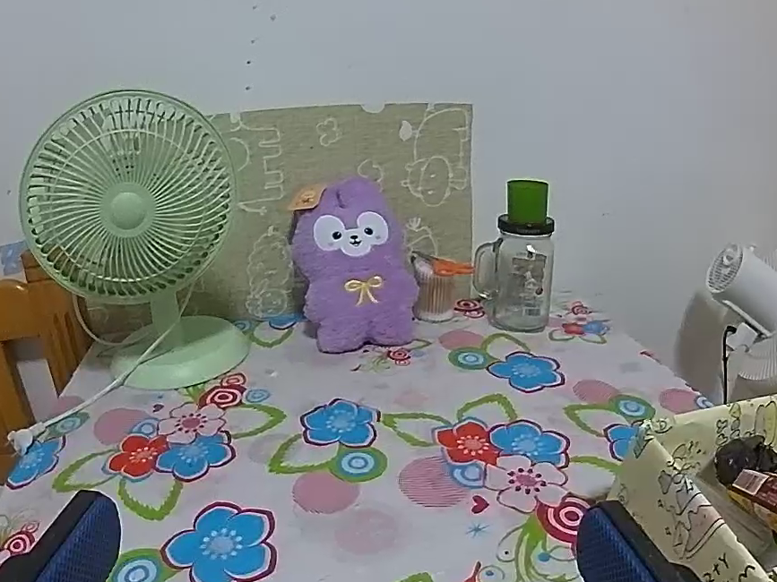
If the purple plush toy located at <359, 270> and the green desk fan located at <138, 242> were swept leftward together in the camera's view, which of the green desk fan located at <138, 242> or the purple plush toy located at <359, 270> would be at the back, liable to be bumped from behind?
the purple plush toy
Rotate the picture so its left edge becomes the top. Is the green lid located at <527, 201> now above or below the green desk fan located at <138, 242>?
below
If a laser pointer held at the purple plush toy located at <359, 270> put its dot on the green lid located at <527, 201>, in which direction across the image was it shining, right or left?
right
